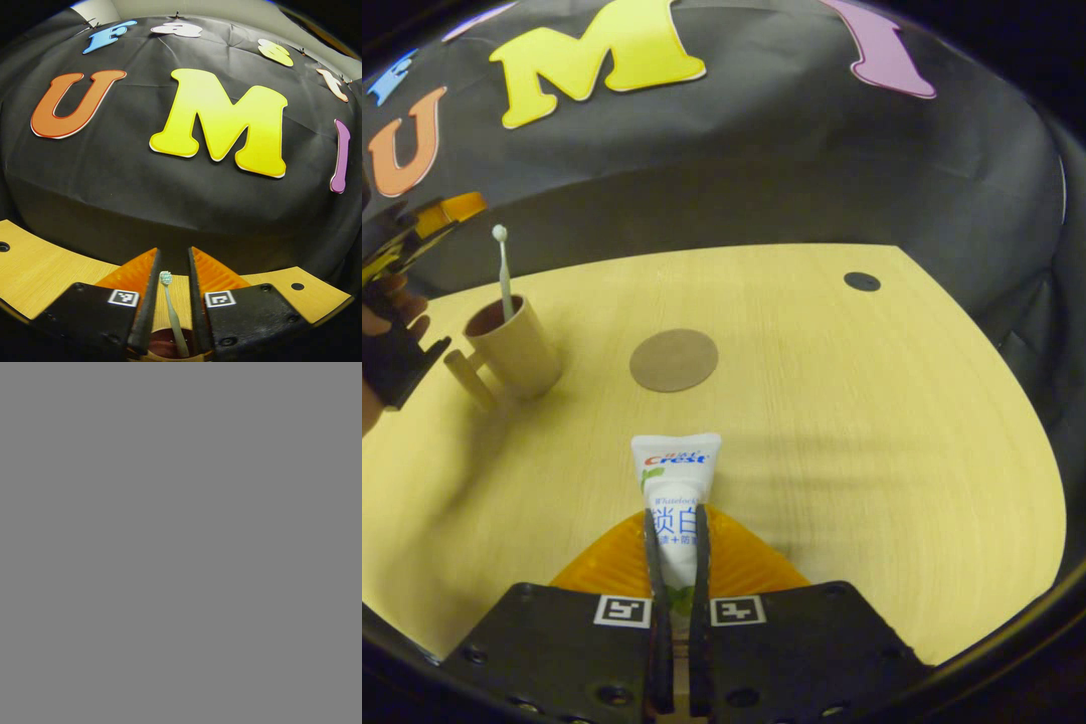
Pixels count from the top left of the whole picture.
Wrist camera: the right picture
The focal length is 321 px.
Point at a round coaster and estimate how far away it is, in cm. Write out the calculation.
Pixel: (673, 360)
Edges: (630, 368), (718, 353)
Apparent size = √((718 - 630)² + (368 - 353)²) = 89 px
Physical size ≈ 9.3 cm
Depth = focal length × physical size / apparent size = 321 × 9.3 / 89 = 33.5 cm
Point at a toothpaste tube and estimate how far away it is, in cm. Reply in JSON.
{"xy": [673, 488], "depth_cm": 14.0}
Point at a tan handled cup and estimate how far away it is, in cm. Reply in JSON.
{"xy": [516, 348], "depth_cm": 28.0}
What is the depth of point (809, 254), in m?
0.449
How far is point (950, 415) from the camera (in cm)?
22.3
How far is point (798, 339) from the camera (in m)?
0.324
